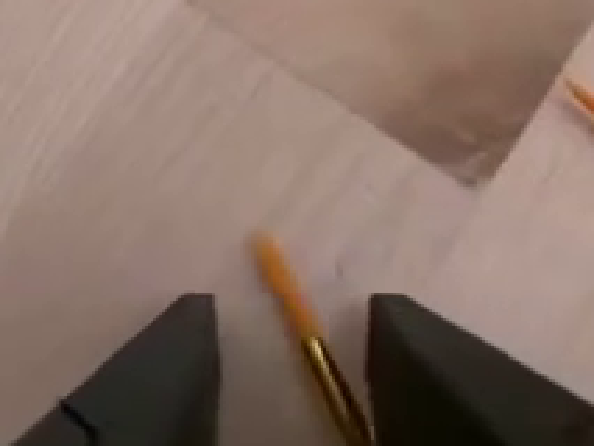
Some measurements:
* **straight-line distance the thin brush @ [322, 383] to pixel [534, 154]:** 3.2 centimeters
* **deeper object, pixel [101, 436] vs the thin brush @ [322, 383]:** the thin brush @ [322, 383]
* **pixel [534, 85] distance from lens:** 9.9 centimeters
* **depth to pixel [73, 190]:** 8.8 centimeters
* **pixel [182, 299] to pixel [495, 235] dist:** 3.3 centimeters
